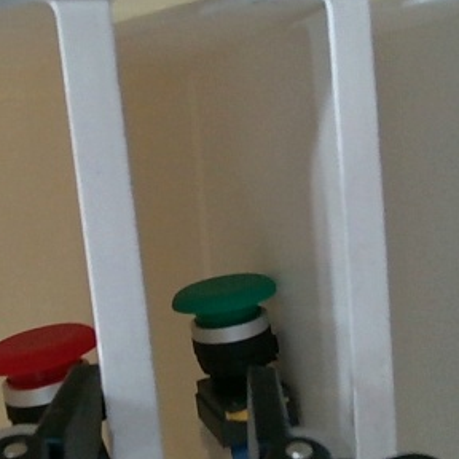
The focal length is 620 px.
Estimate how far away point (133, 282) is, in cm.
14.4
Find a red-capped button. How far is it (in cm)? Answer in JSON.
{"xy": [35, 357], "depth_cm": 20.2}
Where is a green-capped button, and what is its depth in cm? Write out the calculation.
Location: (223, 300)
Opposite edges: (177, 311), (275, 289)
Span in pixels = √((275 - 177)² + (311 - 289)²) = 100 px
Physical span ≈ 3.6 cm
Depth = focal length × physical span / span in pixels = 620 × 3.6 / 100 = 22.3 cm
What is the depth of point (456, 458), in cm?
23.5
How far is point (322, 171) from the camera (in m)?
0.17
